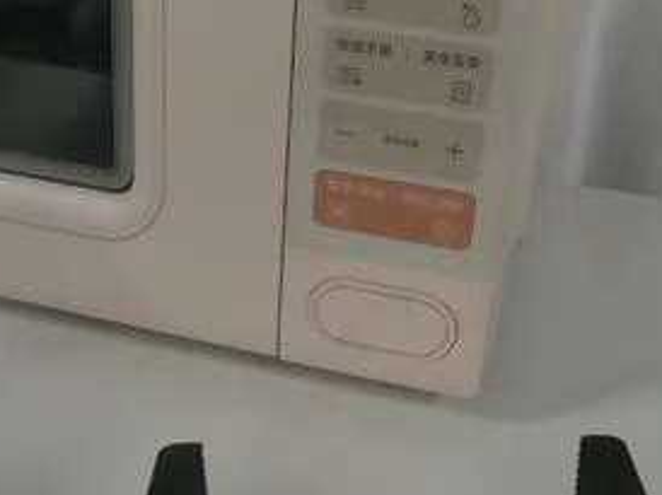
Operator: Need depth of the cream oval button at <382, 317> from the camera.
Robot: ~0.362 m.
